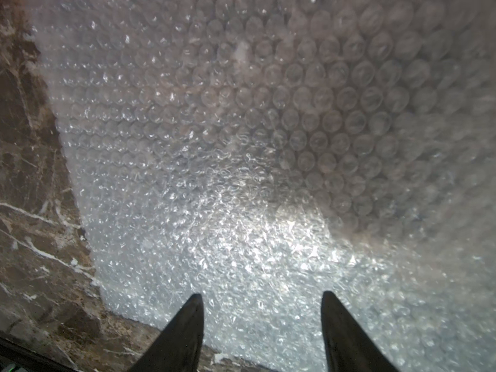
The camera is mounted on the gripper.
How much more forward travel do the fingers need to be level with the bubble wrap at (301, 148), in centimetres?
4.9

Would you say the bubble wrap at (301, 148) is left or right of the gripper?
right

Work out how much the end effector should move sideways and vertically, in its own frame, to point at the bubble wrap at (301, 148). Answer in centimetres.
2.1 right, 5.3 up

